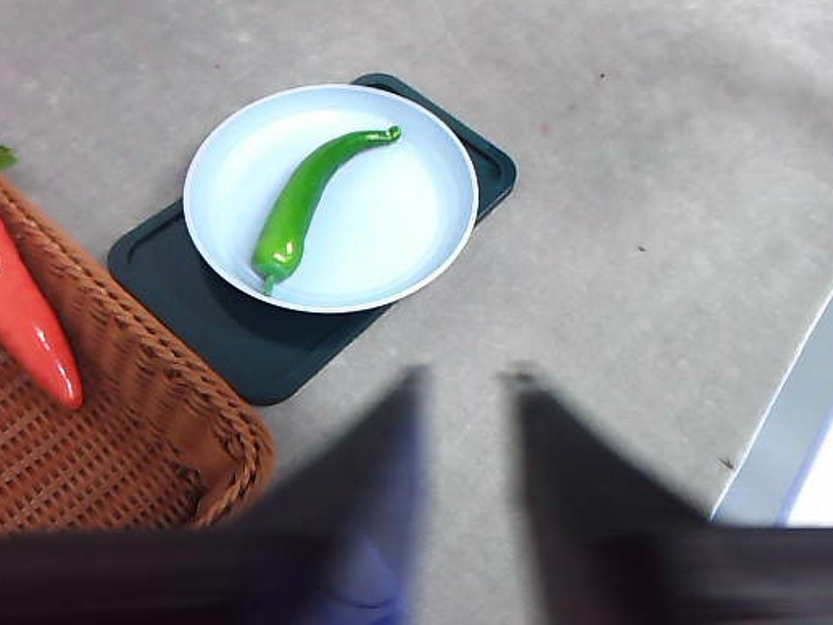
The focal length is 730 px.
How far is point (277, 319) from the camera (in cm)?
47.9
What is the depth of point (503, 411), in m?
0.463
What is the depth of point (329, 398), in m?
0.455
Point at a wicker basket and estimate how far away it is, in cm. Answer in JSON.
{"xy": [161, 448], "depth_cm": 41.6}
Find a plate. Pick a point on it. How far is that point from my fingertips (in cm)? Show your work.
Where the fingertips would meet: pixel (475, 415), depth ≈ 12.3 cm
Plate: pixel (395, 215), depth ≈ 53.7 cm
Forward = object depth - fingertip depth = 53.7 - 12.3 = 41.4 cm
Right of the fingertips ≈ -5.6 cm
Down from the fingertips ≈ -4.8 cm
Straight-line distance = √(forward² + right² + down²) = √(41.4² + (-5.6)² + (-4.8)²) = 42.1 cm
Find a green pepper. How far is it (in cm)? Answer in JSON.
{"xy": [276, 258], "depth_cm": 47.8}
